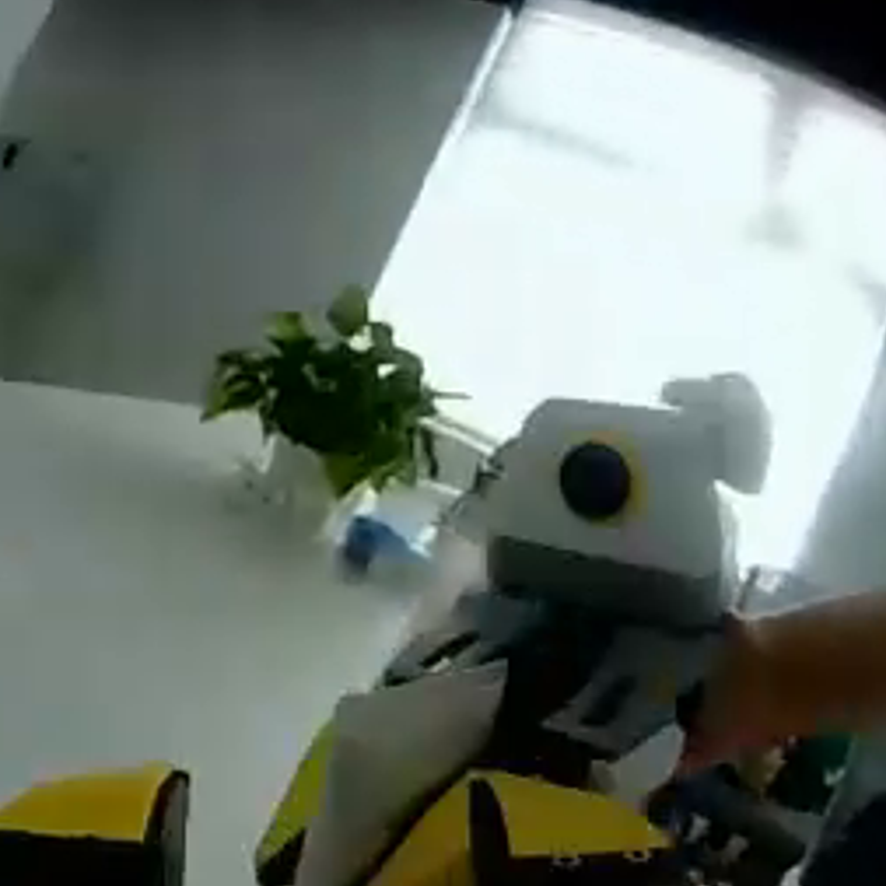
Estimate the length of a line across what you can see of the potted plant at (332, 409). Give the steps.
Physical span ~ 32.8 cm
Edge pixels: (267, 332), (398, 488)
Span in pixels = sqrt((398 - 267)**2 + (488 - 332)**2) = 204 px
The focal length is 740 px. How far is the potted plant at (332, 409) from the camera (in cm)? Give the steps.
Depth = focal length * physical span / span in pixels = 740 * 32.8 / 204 = 119.0 cm
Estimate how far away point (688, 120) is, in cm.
229.2
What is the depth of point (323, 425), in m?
1.12
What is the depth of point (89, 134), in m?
3.00
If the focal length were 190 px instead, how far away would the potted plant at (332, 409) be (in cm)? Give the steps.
Depth = focal length * physical span / span in pixels = 190 * 32.8 / 204 = 30.5 cm
